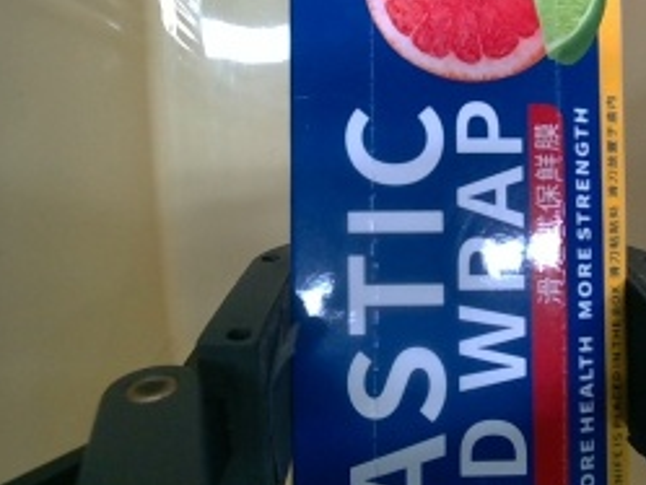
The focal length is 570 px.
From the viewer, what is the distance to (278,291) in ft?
0.278

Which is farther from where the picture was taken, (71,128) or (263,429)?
(71,128)

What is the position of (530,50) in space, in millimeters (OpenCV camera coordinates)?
(31, -29, 82)

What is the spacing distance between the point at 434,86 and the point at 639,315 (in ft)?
0.150

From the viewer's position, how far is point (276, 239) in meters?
0.263

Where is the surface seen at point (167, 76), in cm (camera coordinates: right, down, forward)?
(-6.4, -6.9, 24.6)

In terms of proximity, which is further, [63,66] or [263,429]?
[63,66]

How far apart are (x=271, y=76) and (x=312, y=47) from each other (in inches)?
6.71

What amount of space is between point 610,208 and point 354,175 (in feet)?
0.130

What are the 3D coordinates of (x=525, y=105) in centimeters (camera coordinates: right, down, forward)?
(3.1, -2.1, 8.2)

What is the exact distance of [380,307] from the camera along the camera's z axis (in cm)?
8.4

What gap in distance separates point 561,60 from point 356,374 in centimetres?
5.7

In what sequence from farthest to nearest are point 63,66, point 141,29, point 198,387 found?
1. point 141,29
2. point 63,66
3. point 198,387

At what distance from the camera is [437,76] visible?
0.273ft

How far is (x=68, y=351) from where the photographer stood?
0.544 feet

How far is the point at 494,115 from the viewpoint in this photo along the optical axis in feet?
0.270

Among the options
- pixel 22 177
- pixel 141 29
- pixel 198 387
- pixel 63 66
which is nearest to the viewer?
pixel 198 387

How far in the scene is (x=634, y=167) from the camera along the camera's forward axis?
0.127m

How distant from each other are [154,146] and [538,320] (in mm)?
203

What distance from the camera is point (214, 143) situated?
25.3cm

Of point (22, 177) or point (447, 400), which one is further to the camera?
point (22, 177)

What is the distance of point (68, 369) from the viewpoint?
165 mm

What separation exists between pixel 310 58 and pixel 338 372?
47 mm
